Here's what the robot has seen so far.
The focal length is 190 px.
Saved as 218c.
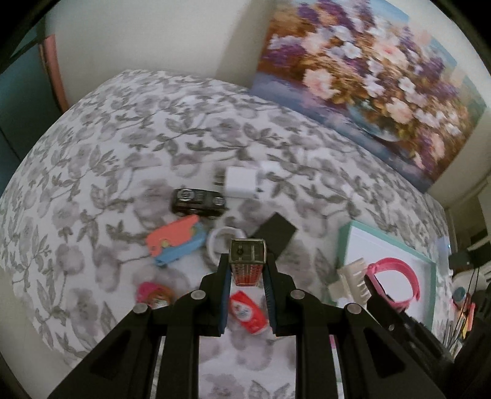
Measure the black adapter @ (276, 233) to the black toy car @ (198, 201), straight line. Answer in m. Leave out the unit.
0.102
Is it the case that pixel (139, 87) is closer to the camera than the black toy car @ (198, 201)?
no
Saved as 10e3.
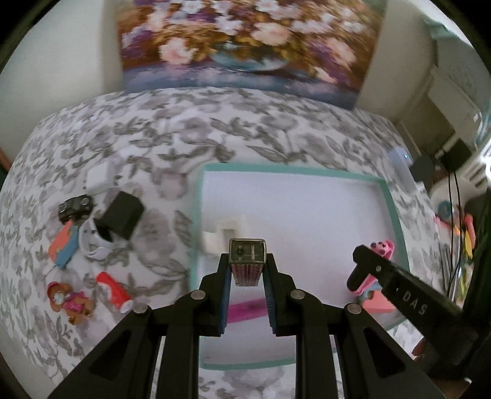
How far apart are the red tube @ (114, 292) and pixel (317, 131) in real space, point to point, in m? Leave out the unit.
0.407
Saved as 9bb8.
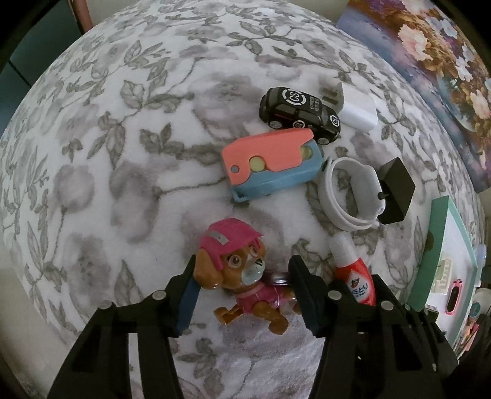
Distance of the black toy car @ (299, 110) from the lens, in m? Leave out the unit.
0.123
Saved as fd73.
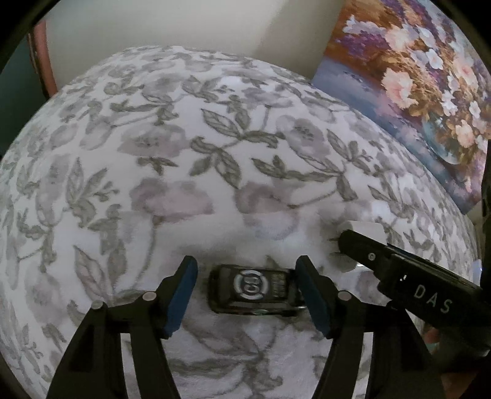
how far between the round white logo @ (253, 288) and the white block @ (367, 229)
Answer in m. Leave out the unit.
0.105
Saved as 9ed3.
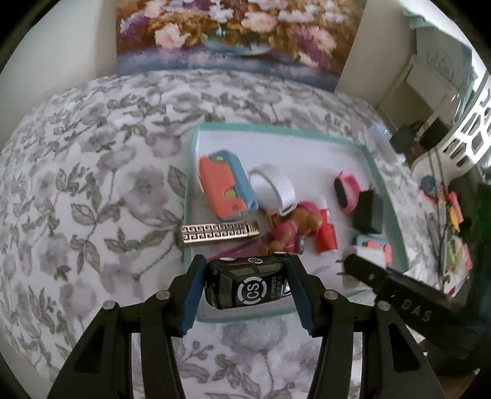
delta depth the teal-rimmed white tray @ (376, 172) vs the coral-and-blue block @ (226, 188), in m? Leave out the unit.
0.093
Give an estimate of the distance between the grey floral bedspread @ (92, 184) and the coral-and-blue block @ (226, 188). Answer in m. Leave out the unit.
0.196
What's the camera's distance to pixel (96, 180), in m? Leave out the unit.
0.200
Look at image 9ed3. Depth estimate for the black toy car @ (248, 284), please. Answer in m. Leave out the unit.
0.101
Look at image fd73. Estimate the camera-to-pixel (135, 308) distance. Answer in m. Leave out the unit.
0.065
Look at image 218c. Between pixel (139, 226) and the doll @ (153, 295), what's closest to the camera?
doll @ (153, 295)
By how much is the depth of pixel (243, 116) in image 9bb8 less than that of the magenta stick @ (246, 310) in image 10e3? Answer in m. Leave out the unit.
0.033
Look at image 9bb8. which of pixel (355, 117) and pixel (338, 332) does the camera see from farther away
pixel (355, 117)
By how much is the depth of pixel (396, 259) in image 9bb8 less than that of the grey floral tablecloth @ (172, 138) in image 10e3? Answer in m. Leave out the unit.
0.140
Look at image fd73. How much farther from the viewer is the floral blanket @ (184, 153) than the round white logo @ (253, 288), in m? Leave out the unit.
0.059
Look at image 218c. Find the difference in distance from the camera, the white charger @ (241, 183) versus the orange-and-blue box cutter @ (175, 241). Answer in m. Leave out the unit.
0.044
